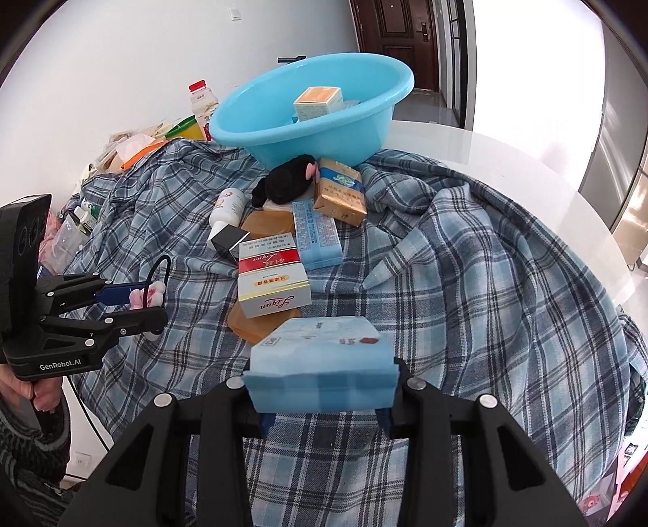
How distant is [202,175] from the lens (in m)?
0.40

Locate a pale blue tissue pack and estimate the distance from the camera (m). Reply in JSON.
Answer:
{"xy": [320, 357], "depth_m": 0.065}

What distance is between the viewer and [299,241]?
0.775 ft

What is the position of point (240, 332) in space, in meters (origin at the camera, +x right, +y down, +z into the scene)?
(-0.070, 0.052, 0.201)

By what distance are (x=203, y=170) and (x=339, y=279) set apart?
0.36 m

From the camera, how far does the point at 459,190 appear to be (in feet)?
0.72

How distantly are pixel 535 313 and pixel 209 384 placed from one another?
0.28 meters

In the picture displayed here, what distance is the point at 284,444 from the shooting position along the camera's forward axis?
5.94 inches

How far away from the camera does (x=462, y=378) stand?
15.2cm

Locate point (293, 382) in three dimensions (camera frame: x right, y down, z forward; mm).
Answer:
(-8, 30, 62)

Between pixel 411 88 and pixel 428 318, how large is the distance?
261 mm

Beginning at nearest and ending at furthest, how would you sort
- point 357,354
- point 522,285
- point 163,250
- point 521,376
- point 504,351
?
point 357,354 < point 521,376 < point 504,351 < point 522,285 < point 163,250

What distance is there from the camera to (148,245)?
292 mm

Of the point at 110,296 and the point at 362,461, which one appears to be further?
the point at 110,296

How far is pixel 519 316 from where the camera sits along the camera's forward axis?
0.16 meters

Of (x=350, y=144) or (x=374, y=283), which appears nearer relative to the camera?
(x=374, y=283)

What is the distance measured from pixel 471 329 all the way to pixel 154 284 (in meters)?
0.24

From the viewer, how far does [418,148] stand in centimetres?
36.8
